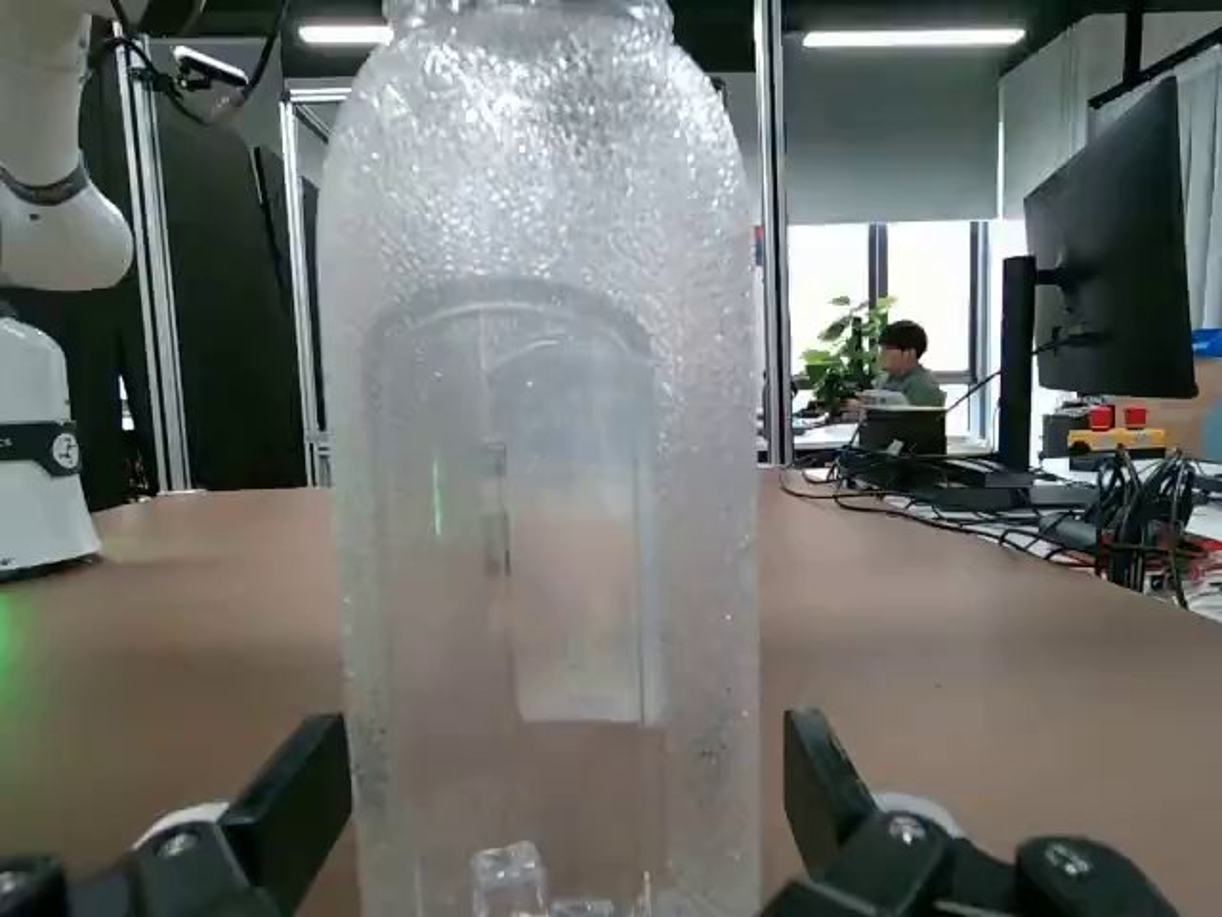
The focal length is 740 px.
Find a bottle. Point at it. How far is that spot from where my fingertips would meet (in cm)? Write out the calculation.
Where the fingertips would meet: at (572, 721), depth ≈ 15.6 cm
Bottle: at (537, 224), depth ≈ 12.5 cm
Ahead = object depth - fingertip depth = 12.5 - 15.6 = -3.1 cm
Right of the fingertips ≈ -0.4 cm
Down from the fingertips ≈ -9.5 cm
Distance = sqrt(ahead^2 + right^2 + down^2) = sqrt((-3.1)^2 + (-0.4)^2 + (-9.5)^2) = 10.0 cm
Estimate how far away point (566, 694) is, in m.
0.13
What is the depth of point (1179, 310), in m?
0.73
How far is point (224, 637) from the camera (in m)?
0.52
